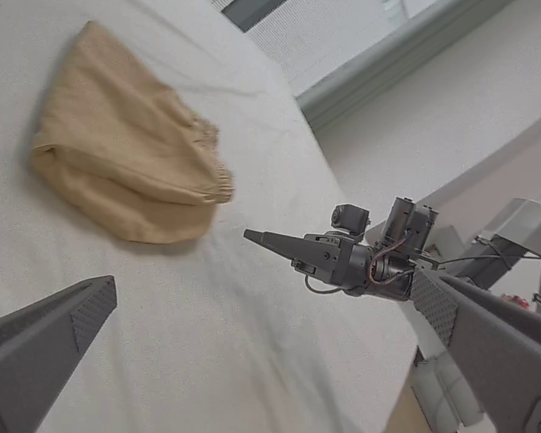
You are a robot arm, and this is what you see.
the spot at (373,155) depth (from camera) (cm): 205.5
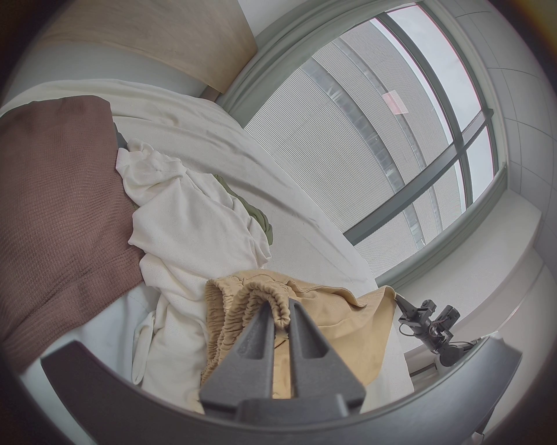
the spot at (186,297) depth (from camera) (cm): 9.9
